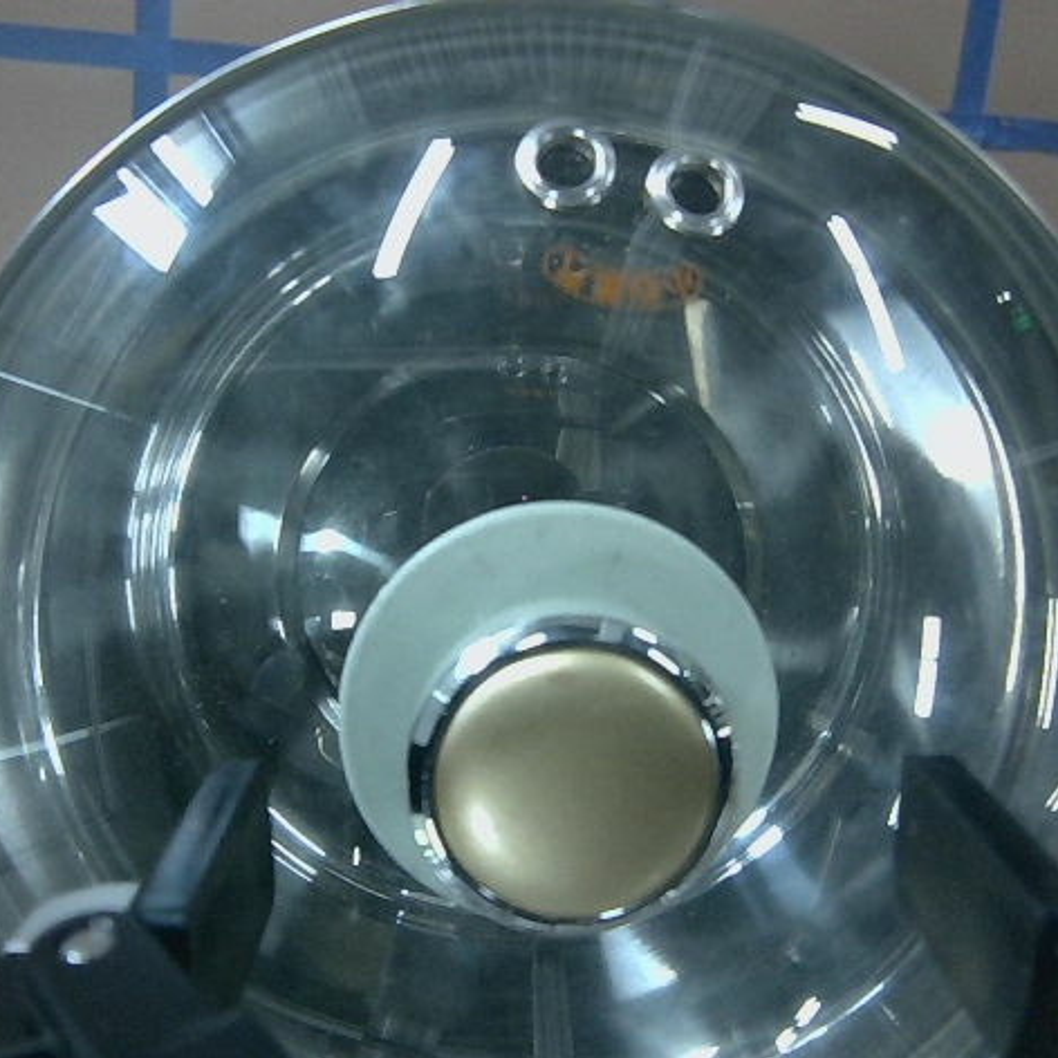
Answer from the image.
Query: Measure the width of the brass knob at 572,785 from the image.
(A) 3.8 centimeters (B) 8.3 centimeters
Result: A
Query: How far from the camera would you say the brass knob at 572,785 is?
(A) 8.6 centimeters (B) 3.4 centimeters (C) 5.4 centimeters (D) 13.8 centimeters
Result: D
